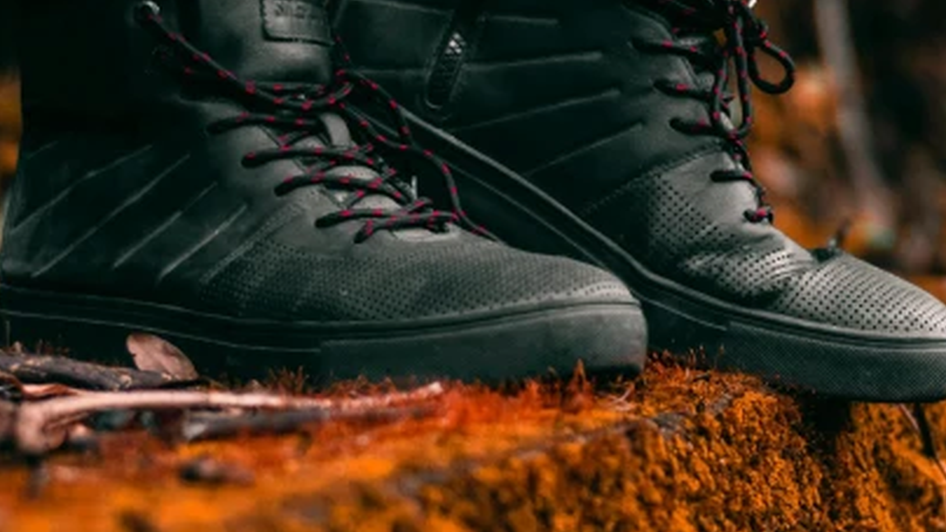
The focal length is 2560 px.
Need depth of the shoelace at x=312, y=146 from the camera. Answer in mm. Roughly 1146 millimetres from the viewpoint.
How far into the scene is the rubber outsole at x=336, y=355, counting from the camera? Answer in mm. That's 1086 millimetres.
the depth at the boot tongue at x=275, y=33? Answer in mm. Its depth is about 1164 millimetres.
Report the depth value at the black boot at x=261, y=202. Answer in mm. The black boot at x=261, y=202 sits about 1123 millimetres away.
